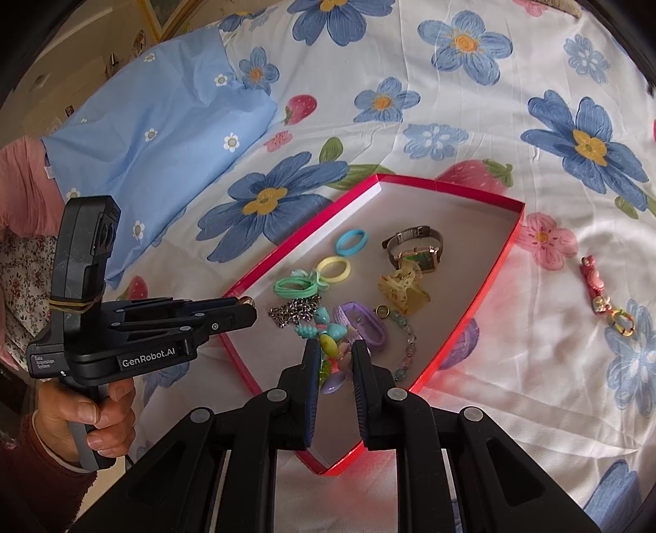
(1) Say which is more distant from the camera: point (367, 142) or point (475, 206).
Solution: point (367, 142)
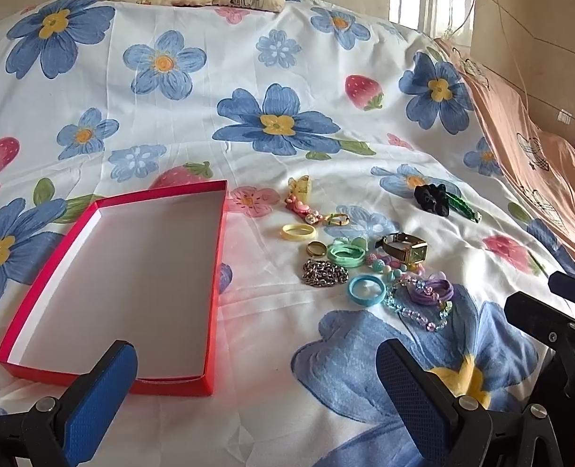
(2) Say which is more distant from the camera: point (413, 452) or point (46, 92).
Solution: point (46, 92)
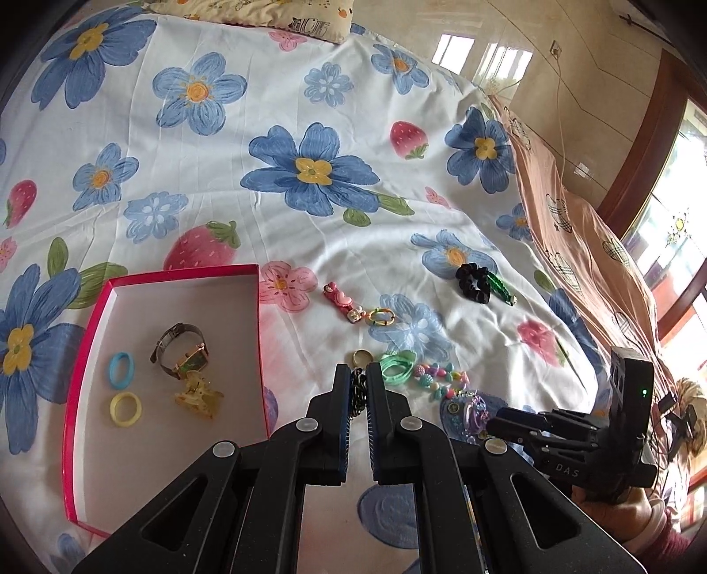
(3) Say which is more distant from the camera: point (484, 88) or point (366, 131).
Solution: point (484, 88)
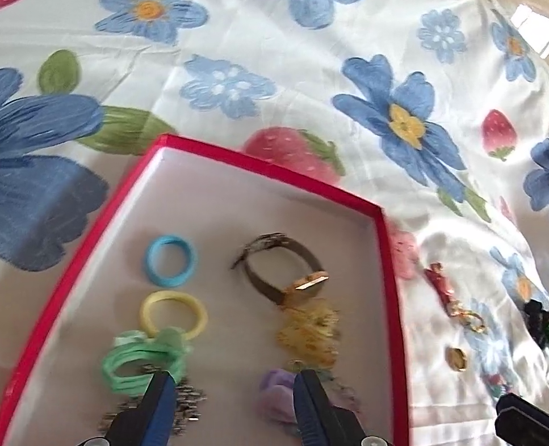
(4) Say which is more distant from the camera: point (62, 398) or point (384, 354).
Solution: point (384, 354)
